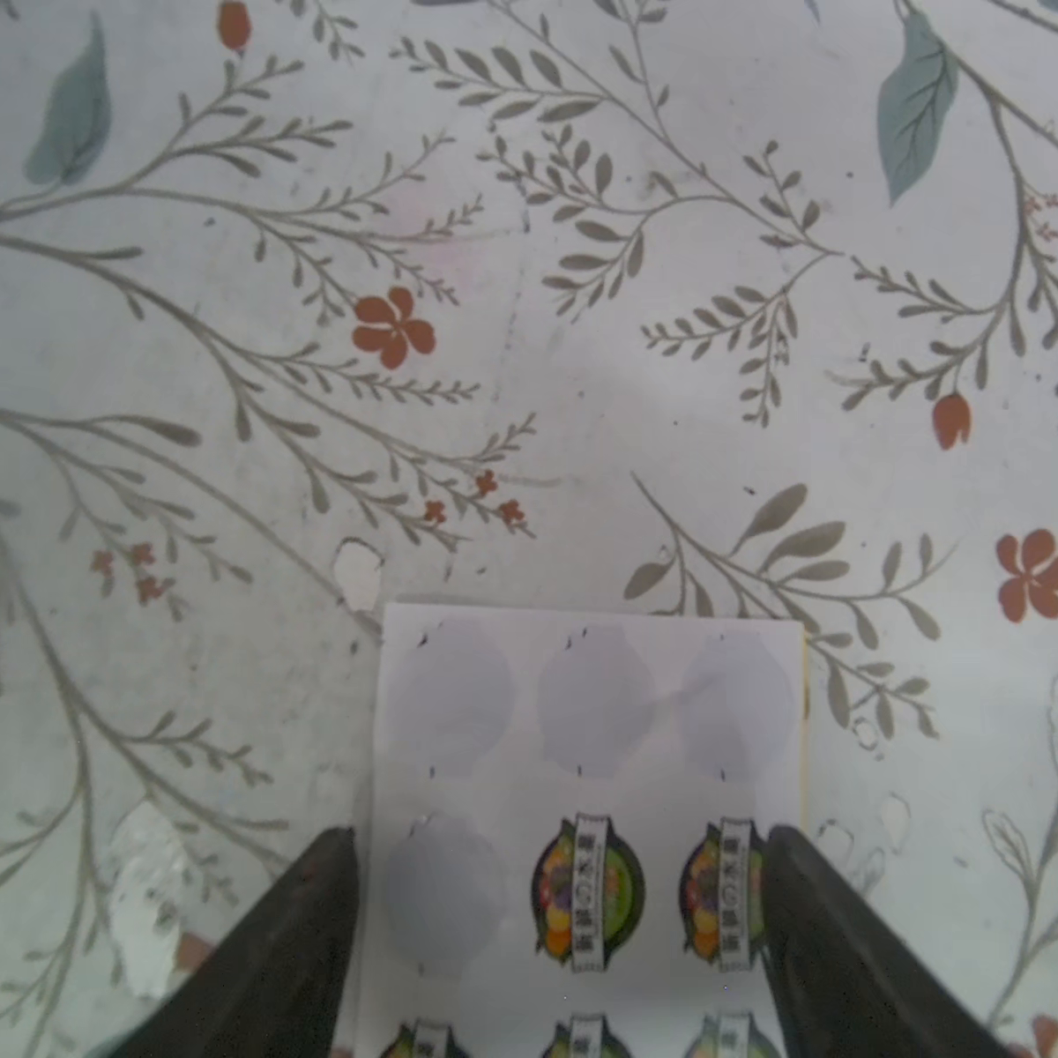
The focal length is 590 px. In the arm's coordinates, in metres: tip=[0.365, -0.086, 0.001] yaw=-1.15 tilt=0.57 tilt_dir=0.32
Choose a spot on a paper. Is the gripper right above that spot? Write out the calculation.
Paper: pixel (587, 751)
Spot straight below the gripper: (573, 857)
Error right in the image ≈ 0.003 m
Error up in the image ≈ 0.016 m
Image right, in the arm's axes = (cos(yaw), sin(yaw)) = (cos(-1.15), sin(-1.15)) = (0.408, -0.913)
Image up, in the arm's axes = (-sin(yaw), cos(yaw)) = (0.913, 0.408)
Move = error right × image right + error up × image up = 0.003 × (0.408, -0.913) + 0.016 × (0.913, 0.408) = (0.016, 0.004) m
New position = tip + move = (0.365, -0.086) + (0.016, 0.004) = (0.381, -0.082) m
Length of the move = √(0.016² + 0.004²) = 0.016 m
Lined up (within 0.02 m)? 0.016 < 0.02, so yes
